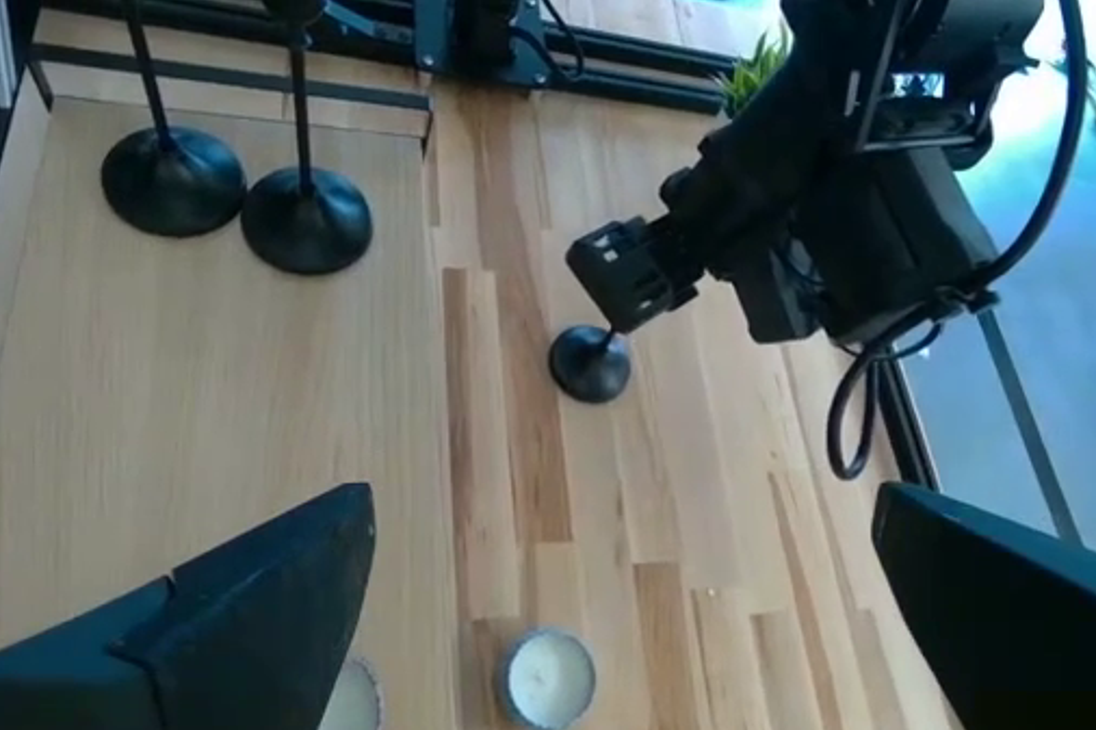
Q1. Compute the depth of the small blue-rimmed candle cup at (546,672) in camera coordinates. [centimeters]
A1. 45.3 cm or so.

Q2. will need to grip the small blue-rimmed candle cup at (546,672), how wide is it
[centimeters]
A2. 6.4 cm wide.

